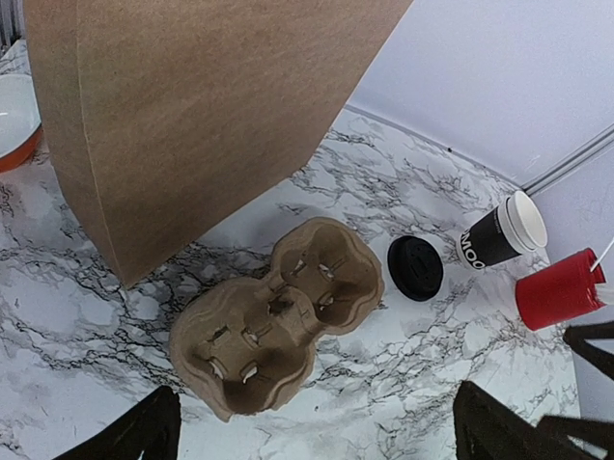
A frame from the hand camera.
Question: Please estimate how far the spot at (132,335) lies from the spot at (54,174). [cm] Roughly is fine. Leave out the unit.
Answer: 18

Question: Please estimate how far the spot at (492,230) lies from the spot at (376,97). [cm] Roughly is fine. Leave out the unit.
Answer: 30

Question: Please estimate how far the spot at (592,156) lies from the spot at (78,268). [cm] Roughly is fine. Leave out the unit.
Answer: 103

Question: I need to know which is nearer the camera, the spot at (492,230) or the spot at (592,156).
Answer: spot at (492,230)

